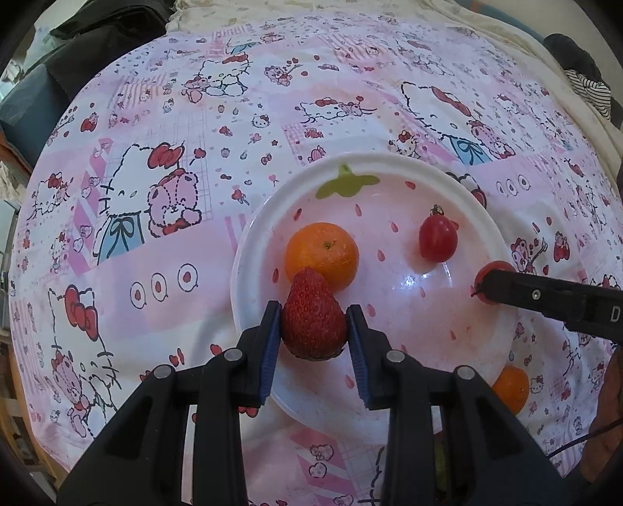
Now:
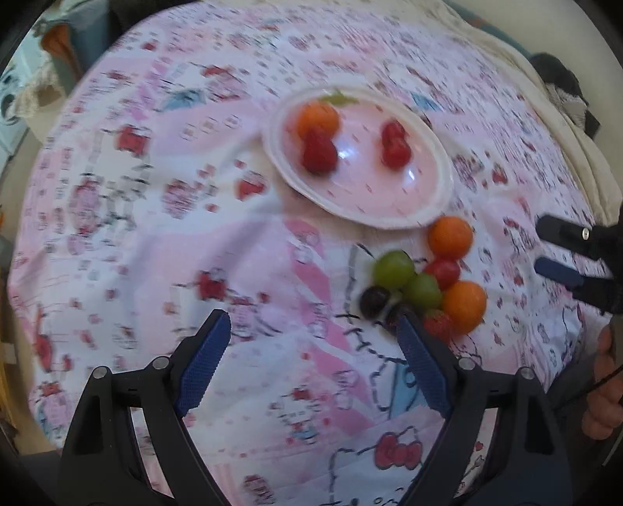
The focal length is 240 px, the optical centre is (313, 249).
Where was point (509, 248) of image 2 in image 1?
[563, 363]
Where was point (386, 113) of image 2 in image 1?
[421, 193]
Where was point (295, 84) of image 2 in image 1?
[275, 164]
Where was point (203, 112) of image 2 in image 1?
[146, 261]
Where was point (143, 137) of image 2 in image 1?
[90, 311]
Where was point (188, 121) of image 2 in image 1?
[134, 277]
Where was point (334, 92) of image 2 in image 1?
[340, 171]
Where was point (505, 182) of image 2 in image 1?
[567, 256]
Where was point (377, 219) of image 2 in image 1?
hidden
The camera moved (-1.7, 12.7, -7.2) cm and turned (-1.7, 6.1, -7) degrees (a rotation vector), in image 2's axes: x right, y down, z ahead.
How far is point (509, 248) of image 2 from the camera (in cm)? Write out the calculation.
In image 1: (563, 363)
Lens distortion: too large to triangulate
Depth by eye ≈ 20.1 cm
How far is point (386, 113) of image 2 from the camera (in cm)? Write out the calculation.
In image 1: (421, 193)
Lens distortion: too large to triangulate
Depth by eye ≈ 25.3 cm
